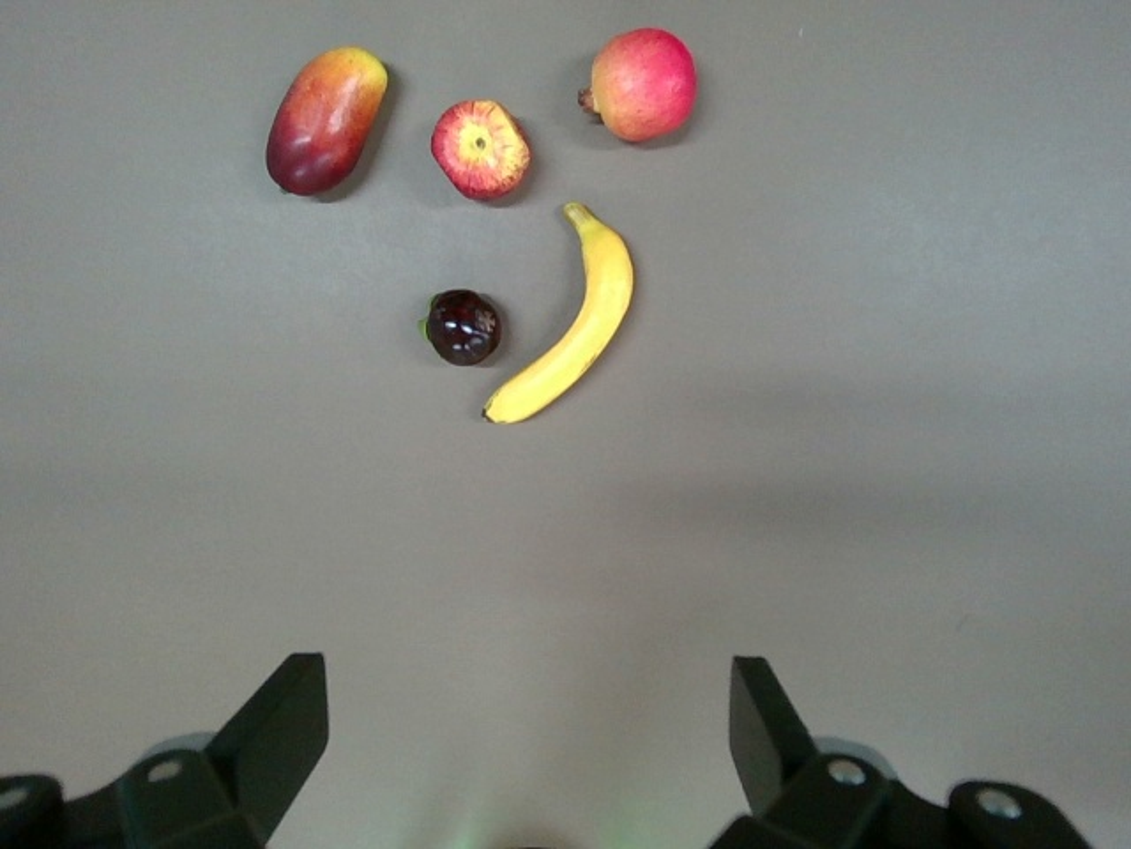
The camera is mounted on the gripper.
- The oval red-yellow fruit at pixel [327, 110] — real length?
A. 25.0 cm B. 11.8 cm C. 53.2 cm D. 113.0 cm
- B.
- Find the true width of the dark fruit at pixel [462, 326].
A. 12.0 cm B. 3.1 cm C. 6.1 cm
- C.
- The apple at pixel [481, 149] — how wide is it in reality?
A. 26.1 cm B. 16.4 cm C. 10.2 cm D. 6.4 cm
- D.
- I need the actual distance from the pinkish-red round fruit at pixel [642, 89] to the banana at pixel [539, 384], not the on-screen one.
A. 23.0 cm B. 48.5 cm C. 102.3 cm
- A.
